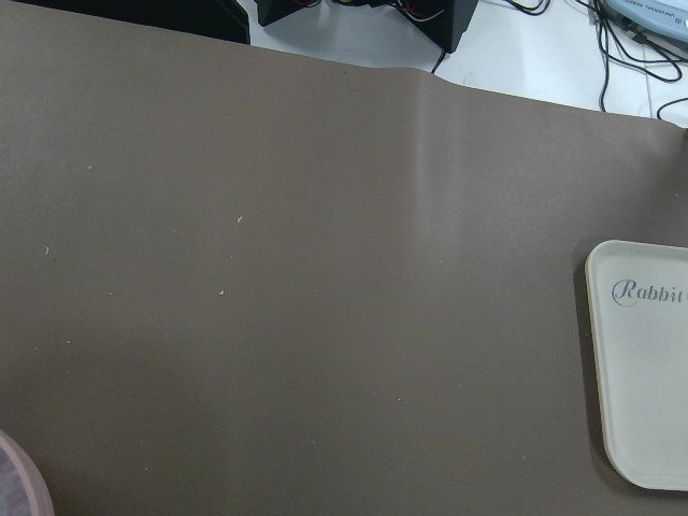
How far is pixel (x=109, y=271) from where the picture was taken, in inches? 17.0
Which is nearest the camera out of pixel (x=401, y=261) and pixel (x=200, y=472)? pixel (x=200, y=472)
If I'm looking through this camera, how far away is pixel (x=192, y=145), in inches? 19.0
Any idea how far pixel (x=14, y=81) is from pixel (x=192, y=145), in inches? 7.4
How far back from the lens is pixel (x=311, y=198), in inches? 18.8
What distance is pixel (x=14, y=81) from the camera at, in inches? 19.1
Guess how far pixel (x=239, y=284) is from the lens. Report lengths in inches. 17.3
